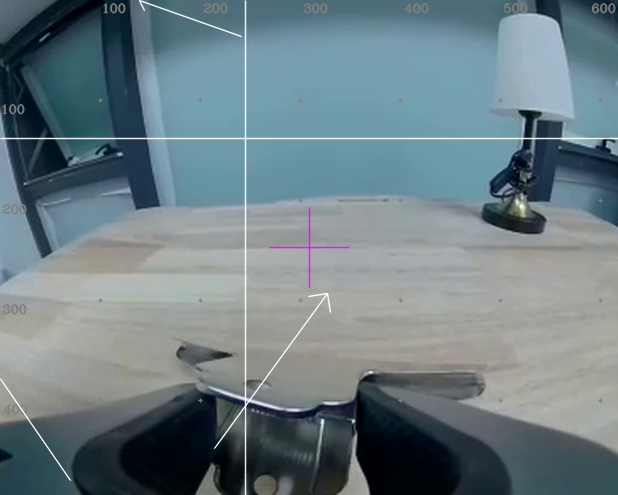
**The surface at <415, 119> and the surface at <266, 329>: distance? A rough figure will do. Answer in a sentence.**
The surface at <266, 329> lies at a distance from the surface at <415, 119> of about 97 centimeters.

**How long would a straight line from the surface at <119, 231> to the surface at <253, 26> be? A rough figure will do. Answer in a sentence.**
A string stretched from the surface at <119, 231> to the surface at <253, 26> would measure 85 centimeters.

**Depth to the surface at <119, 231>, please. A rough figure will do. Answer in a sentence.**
The surface at <119, 231> is at a depth of 51 centimeters.

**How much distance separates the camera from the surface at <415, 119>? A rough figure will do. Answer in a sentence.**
Looking through the camera, the surface at <415, 119> is about 88 centimeters away.

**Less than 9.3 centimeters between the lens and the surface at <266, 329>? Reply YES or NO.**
NO

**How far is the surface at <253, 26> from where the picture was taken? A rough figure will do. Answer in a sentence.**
The depth of the surface at <253, 26> is 76 centimeters.

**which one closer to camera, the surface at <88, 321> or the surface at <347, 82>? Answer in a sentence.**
Between the surface at <88, 321> and the surface at <347, 82>, the lens is nearest to the surface at <88, 321>.

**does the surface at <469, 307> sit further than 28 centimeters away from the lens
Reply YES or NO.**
NO

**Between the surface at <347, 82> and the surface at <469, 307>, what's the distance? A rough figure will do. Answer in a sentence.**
The surface at <469, 307> lies at a distance from the surface at <347, 82> of about 89 centimeters.

